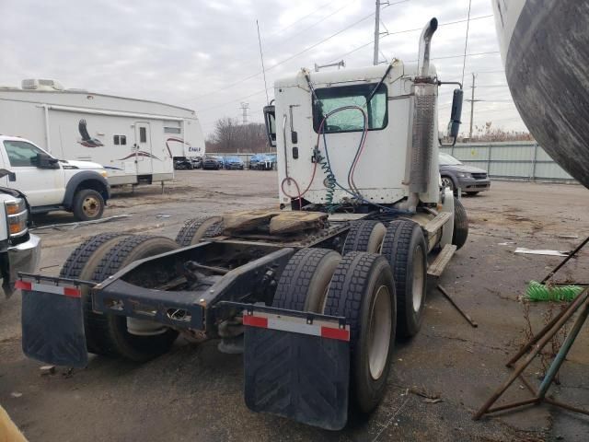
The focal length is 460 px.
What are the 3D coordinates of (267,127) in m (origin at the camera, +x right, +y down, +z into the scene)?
(-0.36, -1.25, 6.20)

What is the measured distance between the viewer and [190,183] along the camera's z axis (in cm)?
2402

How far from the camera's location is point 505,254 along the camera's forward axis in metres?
7.71

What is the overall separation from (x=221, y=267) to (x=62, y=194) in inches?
320

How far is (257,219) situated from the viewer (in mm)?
4168

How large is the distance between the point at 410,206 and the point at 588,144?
3.55 meters

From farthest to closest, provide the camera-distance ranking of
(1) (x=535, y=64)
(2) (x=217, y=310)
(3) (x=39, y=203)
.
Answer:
(3) (x=39, y=203)
(2) (x=217, y=310)
(1) (x=535, y=64)

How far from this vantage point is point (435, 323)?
181 inches

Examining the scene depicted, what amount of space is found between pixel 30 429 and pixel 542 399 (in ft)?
10.7

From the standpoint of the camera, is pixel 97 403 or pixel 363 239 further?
pixel 363 239

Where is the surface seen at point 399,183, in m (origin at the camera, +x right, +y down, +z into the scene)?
(1.29, -0.46, 5.64)

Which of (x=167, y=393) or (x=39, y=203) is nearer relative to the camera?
(x=167, y=393)

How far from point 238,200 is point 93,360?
42.3 ft

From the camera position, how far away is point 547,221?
1124 centimetres

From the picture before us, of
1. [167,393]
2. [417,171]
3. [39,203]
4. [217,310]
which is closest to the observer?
[217,310]

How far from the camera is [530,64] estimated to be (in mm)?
2316

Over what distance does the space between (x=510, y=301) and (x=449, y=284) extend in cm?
87

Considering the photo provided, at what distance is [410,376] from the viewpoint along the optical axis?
347cm

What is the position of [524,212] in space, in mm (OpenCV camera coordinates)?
(6464, -246, 12992)

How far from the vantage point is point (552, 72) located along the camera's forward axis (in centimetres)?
212

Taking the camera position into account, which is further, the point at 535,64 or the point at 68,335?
the point at 68,335

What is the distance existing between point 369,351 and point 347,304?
0.44m

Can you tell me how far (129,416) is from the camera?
2969 millimetres
